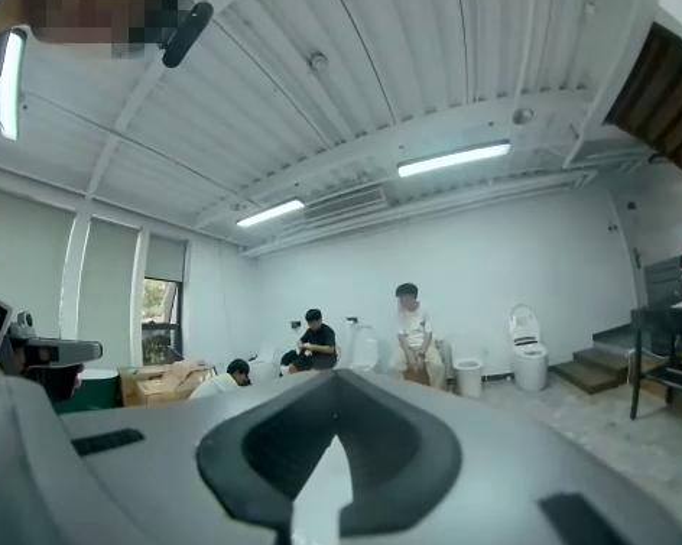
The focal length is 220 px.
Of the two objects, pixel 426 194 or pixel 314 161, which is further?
pixel 426 194

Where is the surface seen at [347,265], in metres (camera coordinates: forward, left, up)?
(3.603, -0.109, 0.119)

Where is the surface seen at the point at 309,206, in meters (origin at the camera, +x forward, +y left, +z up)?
(3.024, 0.444, 0.954)

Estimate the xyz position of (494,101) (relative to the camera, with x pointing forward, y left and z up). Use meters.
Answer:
(1.427, -1.411, 1.538)

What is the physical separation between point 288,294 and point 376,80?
3.526 meters

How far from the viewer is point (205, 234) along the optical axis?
3.576 meters

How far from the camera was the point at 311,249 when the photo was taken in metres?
3.945

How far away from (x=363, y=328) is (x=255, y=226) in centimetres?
254.8

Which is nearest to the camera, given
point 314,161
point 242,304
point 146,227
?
point 314,161

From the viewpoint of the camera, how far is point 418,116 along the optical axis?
173.4 centimetres

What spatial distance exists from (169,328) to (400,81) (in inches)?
173.21

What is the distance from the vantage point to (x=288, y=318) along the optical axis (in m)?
3.954

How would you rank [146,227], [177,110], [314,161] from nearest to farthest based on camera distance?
[177,110]
[314,161]
[146,227]

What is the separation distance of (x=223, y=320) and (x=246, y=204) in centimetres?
217.5

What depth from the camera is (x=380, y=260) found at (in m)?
3.370

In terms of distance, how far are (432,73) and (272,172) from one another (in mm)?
1970

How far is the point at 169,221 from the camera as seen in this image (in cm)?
277.4

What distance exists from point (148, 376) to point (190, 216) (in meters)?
2.443

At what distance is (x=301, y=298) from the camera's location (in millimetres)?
3893

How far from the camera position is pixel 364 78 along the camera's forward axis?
4.445 ft

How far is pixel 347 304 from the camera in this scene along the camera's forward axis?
3.511m

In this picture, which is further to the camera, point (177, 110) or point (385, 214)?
point (385, 214)
